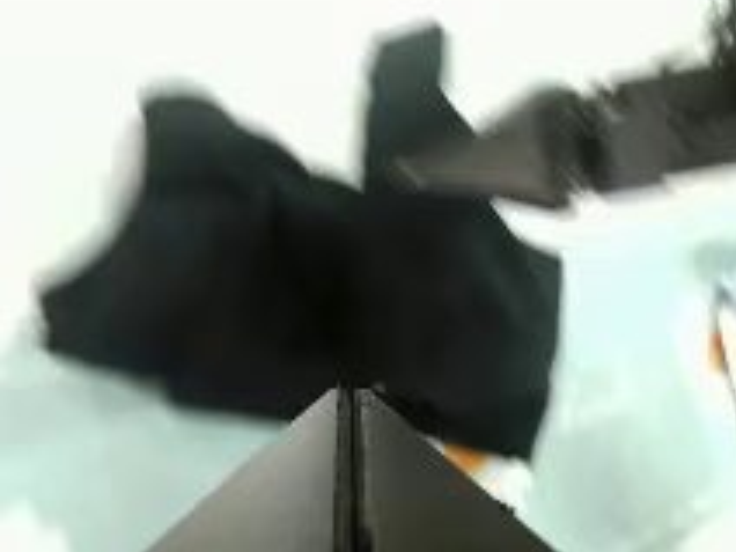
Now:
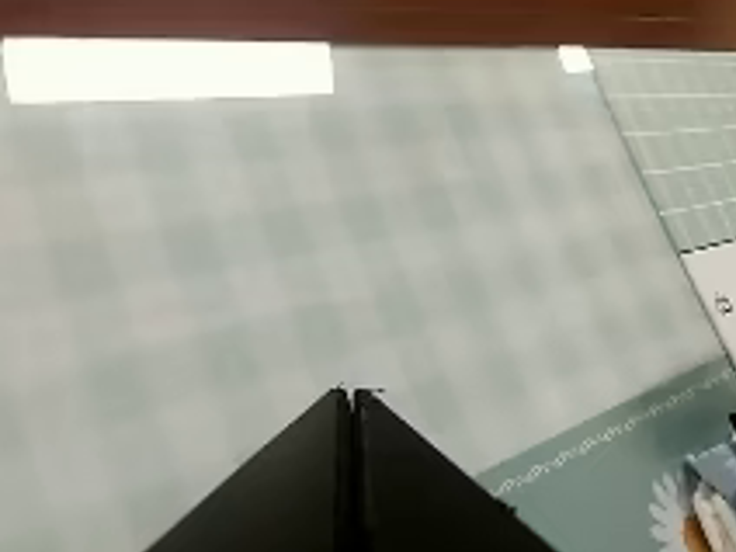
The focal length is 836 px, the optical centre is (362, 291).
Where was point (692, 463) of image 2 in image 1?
[725, 284]
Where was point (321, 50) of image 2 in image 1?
out of view
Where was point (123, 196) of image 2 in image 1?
out of view
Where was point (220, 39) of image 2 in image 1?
out of view
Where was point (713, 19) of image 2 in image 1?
out of view
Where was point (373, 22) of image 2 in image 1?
out of view
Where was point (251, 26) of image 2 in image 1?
out of view
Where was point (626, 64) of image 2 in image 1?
out of view
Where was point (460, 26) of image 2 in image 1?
out of view
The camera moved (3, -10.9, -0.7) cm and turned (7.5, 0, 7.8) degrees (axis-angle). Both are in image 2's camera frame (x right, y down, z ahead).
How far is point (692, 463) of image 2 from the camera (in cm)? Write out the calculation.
Same point in image 1: (725, 284)
Lens distortion: small
With the camera's turn undone = (725, 284) rotated by (-7.5, 0, -7.8) degrees = (729, 344)
Shift in y = 344 - 463 = -119 px
Pixels from centre = 344 - 291 = 53 px
Depth = (focal length * move down - pixels from centre * move ahead) / shift = (836 * (-10.9) - 53 * (-0.7)) / (-119) = (-9112.4 - (-37.1)) / (-119) = -9075.3 / (-119) = 76.3 cm
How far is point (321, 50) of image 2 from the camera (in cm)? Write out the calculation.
Same point in image 1: out of view, so can't triangulate
Depth by eye ~ 71.3 cm
